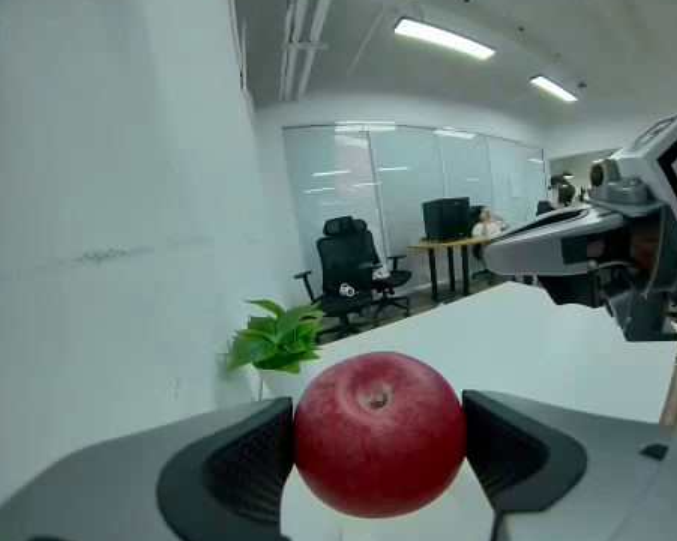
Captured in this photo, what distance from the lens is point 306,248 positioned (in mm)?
2844

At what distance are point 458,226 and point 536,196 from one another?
332.6cm

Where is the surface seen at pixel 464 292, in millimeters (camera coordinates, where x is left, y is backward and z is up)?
(-1652, -2672, -272)

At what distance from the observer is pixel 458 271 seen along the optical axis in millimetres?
3169

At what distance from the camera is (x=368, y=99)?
8.823ft

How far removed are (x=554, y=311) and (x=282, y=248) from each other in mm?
2632

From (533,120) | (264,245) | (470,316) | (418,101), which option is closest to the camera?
(470,316)

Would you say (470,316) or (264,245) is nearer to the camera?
(470,316)

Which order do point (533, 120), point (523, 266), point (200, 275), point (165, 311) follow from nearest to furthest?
point (523, 266)
point (165, 311)
point (200, 275)
point (533, 120)

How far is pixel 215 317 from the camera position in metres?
0.358

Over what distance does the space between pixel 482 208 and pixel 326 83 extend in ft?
9.454

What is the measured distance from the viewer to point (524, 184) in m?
3.561

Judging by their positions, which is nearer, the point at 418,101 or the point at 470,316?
the point at 470,316

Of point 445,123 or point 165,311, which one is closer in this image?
point 165,311

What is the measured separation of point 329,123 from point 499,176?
3.098 metres

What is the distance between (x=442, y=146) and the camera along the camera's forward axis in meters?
3.048

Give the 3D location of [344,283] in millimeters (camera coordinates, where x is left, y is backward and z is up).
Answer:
(-59, -2285, -128)

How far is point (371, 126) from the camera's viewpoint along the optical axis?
2.785 m

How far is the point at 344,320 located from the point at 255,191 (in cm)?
134.6

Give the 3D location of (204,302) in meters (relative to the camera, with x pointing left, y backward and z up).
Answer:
(0.209, -0.332, -0.047)

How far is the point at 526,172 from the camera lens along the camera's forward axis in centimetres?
354.2

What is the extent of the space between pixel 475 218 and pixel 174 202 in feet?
12.358

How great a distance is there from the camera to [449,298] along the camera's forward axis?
278.8 cm
